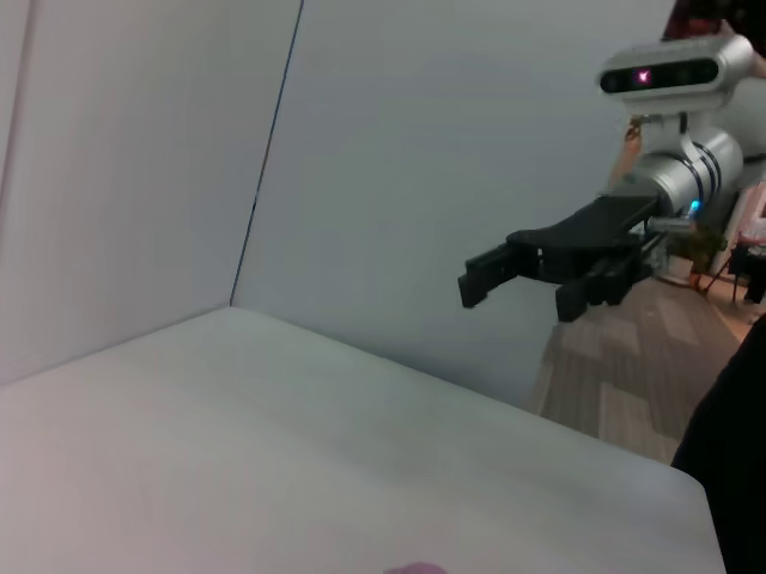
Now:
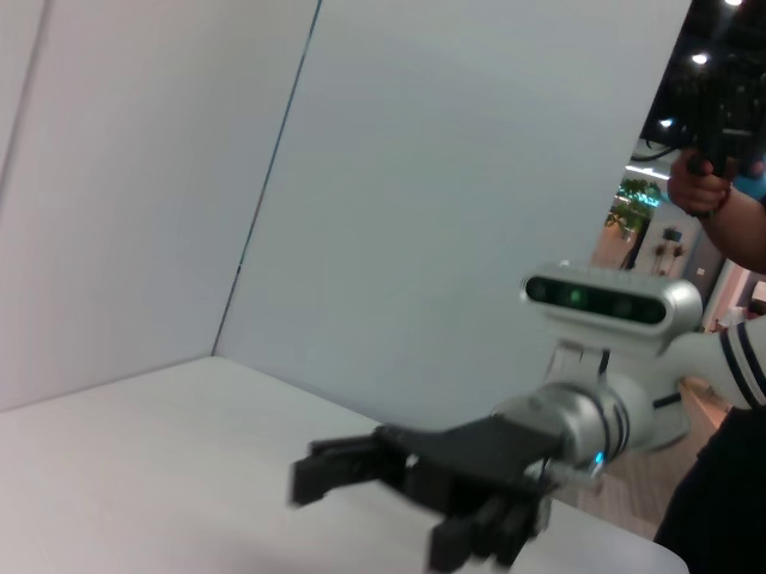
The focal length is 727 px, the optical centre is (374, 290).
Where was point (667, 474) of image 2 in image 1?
[688, 389]
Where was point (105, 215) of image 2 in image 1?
[113, 178]
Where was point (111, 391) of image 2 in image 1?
[134, 348]
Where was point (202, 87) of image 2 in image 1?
[199, 38]
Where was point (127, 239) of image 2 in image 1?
[136, 199]
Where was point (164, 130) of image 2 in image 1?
[164, 87]
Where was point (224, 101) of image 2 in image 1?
[222, 50]
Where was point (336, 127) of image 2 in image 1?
[339, 68]
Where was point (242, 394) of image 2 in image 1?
[261, 343]
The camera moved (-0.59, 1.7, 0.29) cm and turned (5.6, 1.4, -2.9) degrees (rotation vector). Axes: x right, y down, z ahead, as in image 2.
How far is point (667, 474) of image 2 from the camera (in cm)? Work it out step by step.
Same point in image 1: (688, 389)
Lens distortion: small
Corrected for the turn = (688, 389) rotated by (-5.6, -1.4, 2.9) degrees = (666, 477)
Parallax in y = 477 - 474 = 3 px, too small to triangulate
Depth by eye ≈ 331.6 cm
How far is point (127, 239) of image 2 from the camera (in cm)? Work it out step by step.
Same point in image 1: (136, 199)
Lens distortion: small
Corrected for the turn = (136, 199) rotated by (-5.6, -1.4, 2.9) degrees = (121, 258)
Parallax in y = 258 - 239 = 19 px
Pixels from centre = 258 - 290 = -32 px
Depth = (focal length · move down - pixels from centre · move ahead) / parallax = (727 · 1.7 - (-32) · 0.29) / 19 = (1235.9 - (-9.28)) / 19 = 1245.18 / 19 = 65.5 cm
